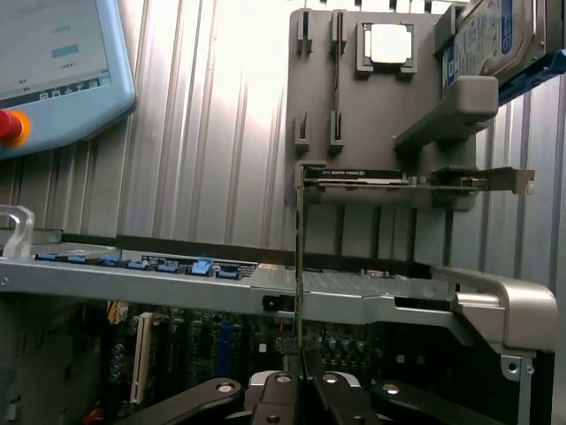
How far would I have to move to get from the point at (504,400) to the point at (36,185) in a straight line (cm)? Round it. ~47cm
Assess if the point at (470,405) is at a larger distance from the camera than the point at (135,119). no
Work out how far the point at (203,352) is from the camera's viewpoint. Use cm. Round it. ~35cm
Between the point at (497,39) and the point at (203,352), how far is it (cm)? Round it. ~39cm
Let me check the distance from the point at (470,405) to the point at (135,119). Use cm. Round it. ~42cm
